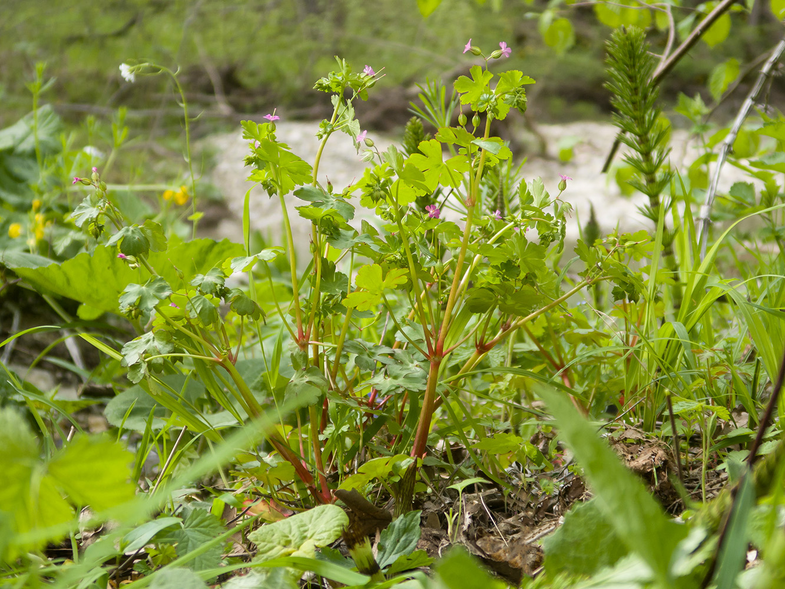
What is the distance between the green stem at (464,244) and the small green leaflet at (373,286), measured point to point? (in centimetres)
A string stretched from the green stem at (464,244) to the small green leaflet at (373,286) would measure 5.0 cm.

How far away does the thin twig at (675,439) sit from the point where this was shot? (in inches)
In this image, the depth of the thin twig at (675,439) is roughly 13.5 in.

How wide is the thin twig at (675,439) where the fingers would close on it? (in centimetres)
Edge to edge, the thin twig at (675,439) spans 0.2 cm.

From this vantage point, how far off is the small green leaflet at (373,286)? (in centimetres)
Looking through the camera, the small green leaflet at (373,286) is about 36.9 cm away.

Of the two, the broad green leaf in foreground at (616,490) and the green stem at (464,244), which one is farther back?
From the camera's viewpoint, the farther of the broad green leaf in foreground at (616,490) and the green stem at (464,244) is the green stem.

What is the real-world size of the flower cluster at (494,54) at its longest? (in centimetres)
Measured along its longest side, the flower cluster at (494,54) is about 2.4 cm.

